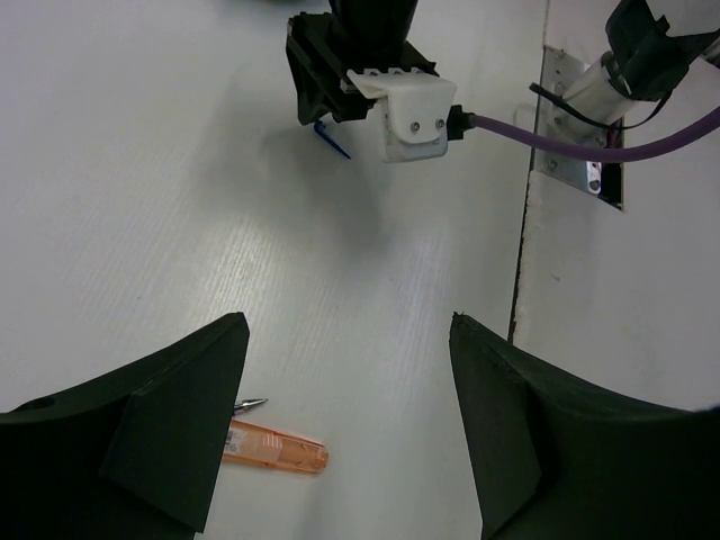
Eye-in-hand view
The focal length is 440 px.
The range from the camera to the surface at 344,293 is 38.1 cm.
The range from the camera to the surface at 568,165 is 51.0 cm.
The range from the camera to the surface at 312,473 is 32.7 cm.
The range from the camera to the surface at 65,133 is 35.0 cm.
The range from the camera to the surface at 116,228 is 33.9 cm.
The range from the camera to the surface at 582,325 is 44.5 cm.
